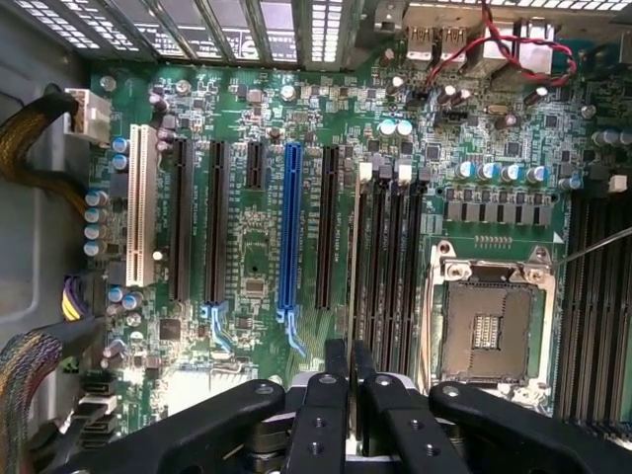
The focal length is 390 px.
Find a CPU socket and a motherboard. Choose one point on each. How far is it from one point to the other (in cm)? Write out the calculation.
CPU socket: at (489, 326), depth ≈ 22.3 cm
Motherboard: at (247, 266), depth ≈ 22.0 cm
Gap across the image ≈ 14.3 cm
Depth gap = 22.3 − 22.0 = 0.3 cm
Total distance = √(gap across the image² + depth gap²) = √(14.3² + 0.3²) = 14.3 cm
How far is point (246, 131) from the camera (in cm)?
21.5
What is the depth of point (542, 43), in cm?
15.0
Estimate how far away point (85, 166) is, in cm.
21.2
